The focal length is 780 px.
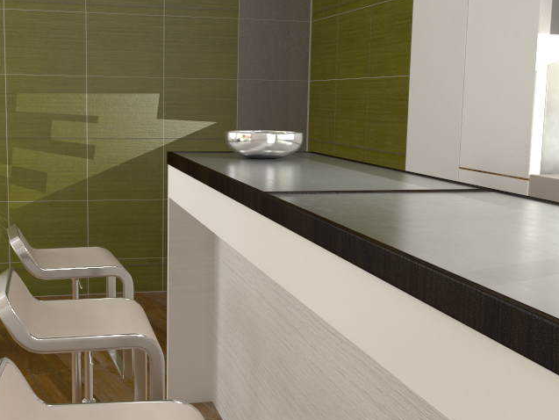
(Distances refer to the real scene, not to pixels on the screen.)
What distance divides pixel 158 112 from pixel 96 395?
2.33 metres

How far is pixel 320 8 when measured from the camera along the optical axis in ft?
17.6

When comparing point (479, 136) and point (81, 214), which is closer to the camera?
point (479, 136)

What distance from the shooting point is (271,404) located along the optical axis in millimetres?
2617

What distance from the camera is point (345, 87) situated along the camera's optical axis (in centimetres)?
496

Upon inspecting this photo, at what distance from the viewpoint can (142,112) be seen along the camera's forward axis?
527 centimetres

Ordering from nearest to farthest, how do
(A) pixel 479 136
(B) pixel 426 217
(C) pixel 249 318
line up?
(B) pixel 426 217
(C) pixel 249 318
(A) pixel 479 136

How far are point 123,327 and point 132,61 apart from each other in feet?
11.2

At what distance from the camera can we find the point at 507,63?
3.28 m

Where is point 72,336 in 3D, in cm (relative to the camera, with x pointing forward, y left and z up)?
(201, 54, -33)

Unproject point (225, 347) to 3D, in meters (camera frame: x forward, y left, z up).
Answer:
(3.25, 0.22, -0.57)

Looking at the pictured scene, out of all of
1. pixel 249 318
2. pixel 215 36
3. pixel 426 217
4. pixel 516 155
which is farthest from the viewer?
pixel 215 36

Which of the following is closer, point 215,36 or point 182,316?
point 182,316

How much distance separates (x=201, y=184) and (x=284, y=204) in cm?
96

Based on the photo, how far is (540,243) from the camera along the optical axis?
1.35 m

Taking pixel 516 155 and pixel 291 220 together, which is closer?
pixel 291 220

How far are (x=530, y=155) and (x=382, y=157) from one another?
53.8 inches

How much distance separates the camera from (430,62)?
3.90 metres

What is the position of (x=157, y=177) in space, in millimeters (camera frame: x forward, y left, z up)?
(5367, 848, 229)

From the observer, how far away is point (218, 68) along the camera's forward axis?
5382mm

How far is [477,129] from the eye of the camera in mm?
3510

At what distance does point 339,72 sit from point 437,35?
1.28 meters

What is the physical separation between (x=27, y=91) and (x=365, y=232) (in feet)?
13.5
